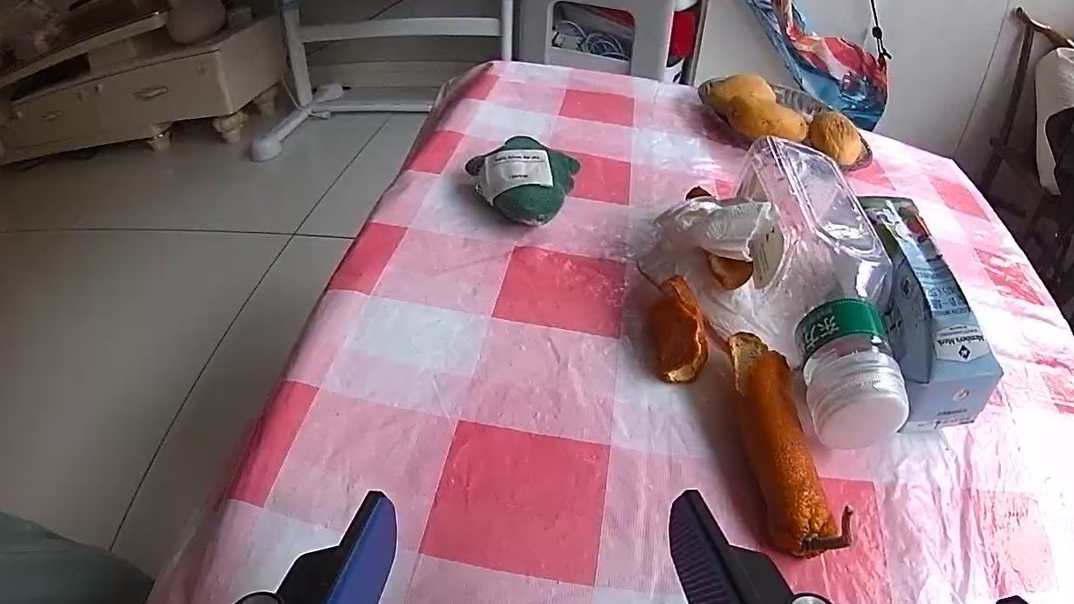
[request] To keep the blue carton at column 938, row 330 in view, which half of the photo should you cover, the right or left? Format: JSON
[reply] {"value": "left"}
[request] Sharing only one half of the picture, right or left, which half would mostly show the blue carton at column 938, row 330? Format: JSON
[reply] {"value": "right"}
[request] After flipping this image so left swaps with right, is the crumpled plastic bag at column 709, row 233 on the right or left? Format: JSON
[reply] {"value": "left"}
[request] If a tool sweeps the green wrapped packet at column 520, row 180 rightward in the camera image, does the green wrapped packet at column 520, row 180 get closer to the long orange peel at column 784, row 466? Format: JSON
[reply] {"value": "yes"}
